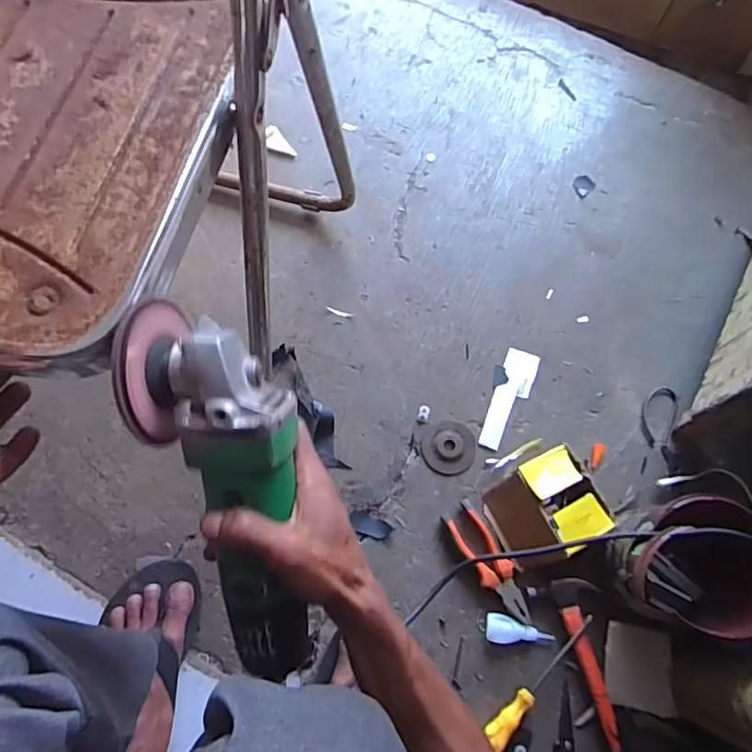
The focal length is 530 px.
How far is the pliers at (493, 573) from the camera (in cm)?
67.6
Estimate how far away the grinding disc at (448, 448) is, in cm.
73.3
